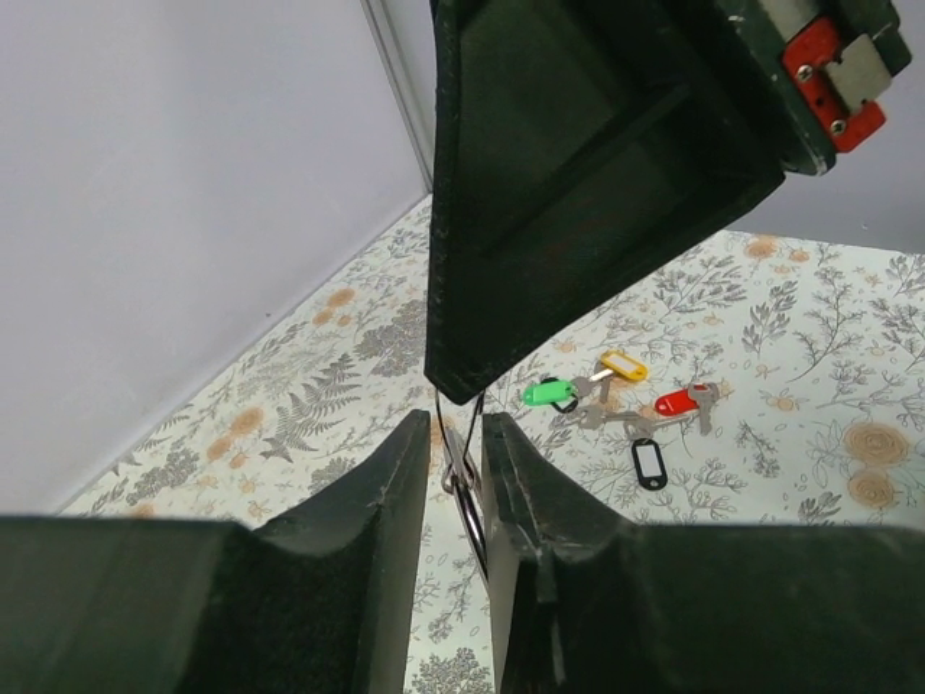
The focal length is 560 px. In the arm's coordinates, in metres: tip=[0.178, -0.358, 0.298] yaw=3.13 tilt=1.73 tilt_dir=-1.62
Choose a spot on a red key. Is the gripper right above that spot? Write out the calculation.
Red key: at (675, 404)
Spot straight below the gripper: below the image
Gap right in the image ≈ 0.121 m
Gap up in the image ≈ 0.236 m
Image right, in the arm's axes = (cos(yaw), sin(yaw)) = (cos(3.13), sin(3.13)) = (-1.000, 0.012)
Image up, in the arm's axes = (-sin(yaw), cos(yaw)) = (-0.012, -1.000)
Move = gap right × image right + gap up × image up = 0.121 × (-1.000, 0.012) + 0.236 × (-0.012, -1.000) = (-0.124, -0.235) m
New position = tip + move = (0.178, -0.358) + (-0.124, -0.235) = (0.054, -0.593) m
Distance to move = √((-0.124)² + (-0.235)²) = 0.266 m
Lined up (within 0.02 m)? 0.266 ≥ 0.02, so no
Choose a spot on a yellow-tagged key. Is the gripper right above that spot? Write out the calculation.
Yellow-tagged key: at (614, 360)
Spot straight below the gripper: below the image
Gap right in the image ≈ 0.082 m
Gap up in the image ≈ 0.298 m
Image right, in the arm's axes = (cos(yaw), sin(yaw)) = (cos(3.13), sin(3.13)) = (-1.000, 0.012)
Image up, in the arm's axes = (-sin(yaw), cos(yaw)) = (-0.012, -1.000)
Move = gap right × image right + gap up × image up = 0.082 × (-1.000, 0.012) + 0.298 × (-0.012, -1.000) = (-0.086, -0.297) m
New position = tip + move = (0.178, -0.358) + (-0.086, -0.297) = (0.092, -0.655) m
Distance to move = √((-0.086)² + (-0.297)²) = 0.309 m
Lined up (within 0.02 m)? 0.309 ≥ 0.02, so no
